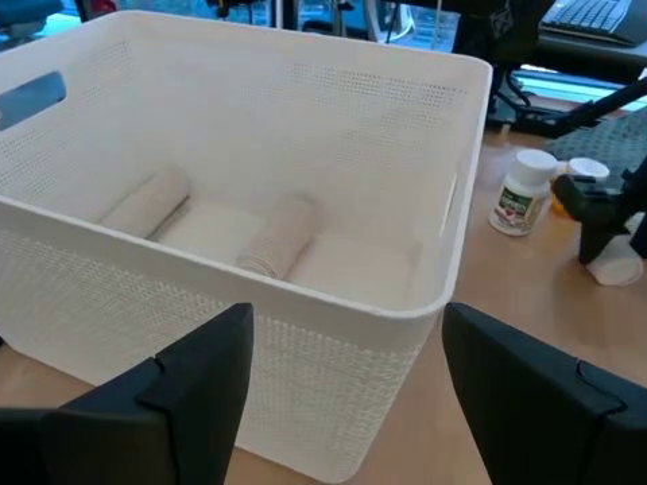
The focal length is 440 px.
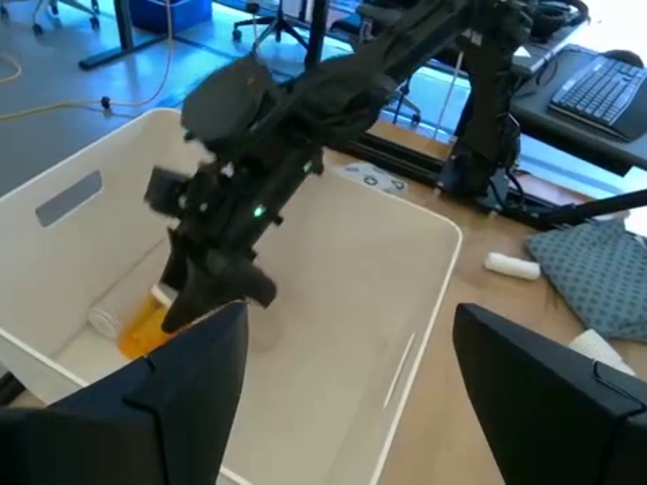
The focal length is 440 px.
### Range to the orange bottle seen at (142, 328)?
Roughly 0.503 meters.

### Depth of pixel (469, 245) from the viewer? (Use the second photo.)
Roughly 0.752 meters.

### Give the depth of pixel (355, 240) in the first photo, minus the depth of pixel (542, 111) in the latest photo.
-0.501 meters.

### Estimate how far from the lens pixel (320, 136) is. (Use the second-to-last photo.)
Roughly 0.448 meters.

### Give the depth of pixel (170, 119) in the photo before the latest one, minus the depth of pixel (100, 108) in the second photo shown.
-1.901 meters.

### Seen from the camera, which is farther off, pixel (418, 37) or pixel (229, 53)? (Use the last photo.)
Pixel (229, 53).

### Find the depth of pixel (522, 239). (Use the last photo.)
Roughly 0.787 meters.

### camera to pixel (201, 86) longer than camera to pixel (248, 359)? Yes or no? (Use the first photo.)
Yes.

